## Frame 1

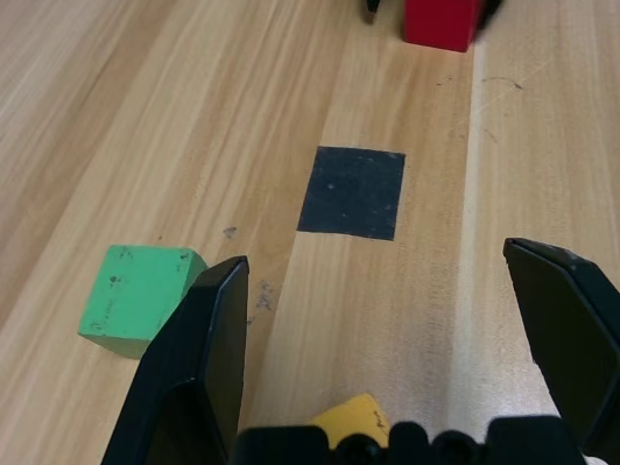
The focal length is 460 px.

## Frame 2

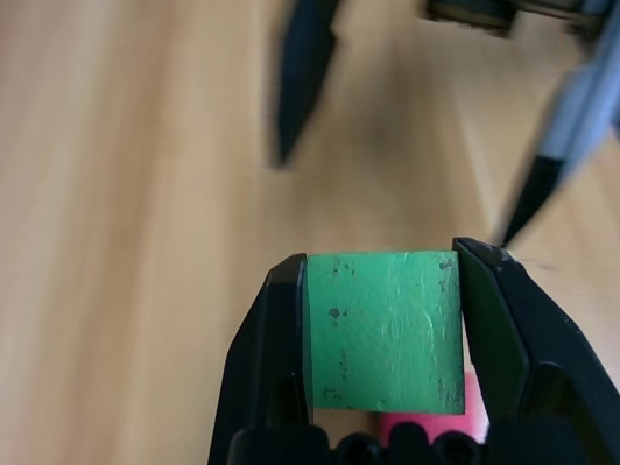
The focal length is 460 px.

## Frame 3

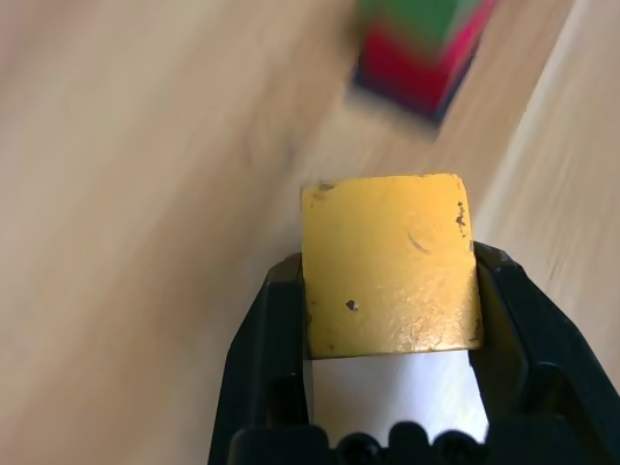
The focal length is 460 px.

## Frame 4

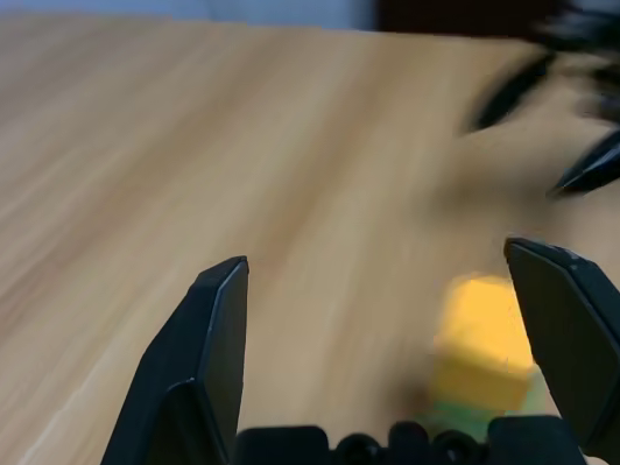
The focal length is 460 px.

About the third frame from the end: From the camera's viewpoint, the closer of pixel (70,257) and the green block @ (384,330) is the green block @ (384,330).
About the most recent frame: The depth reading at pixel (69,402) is 30.0 cm.
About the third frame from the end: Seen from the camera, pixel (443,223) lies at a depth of 27.7 cm.
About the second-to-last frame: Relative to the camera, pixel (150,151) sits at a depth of 22.5 cm.
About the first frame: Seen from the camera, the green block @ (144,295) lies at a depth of 18.7 cm.
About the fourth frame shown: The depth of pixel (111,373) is 31.5 cm.
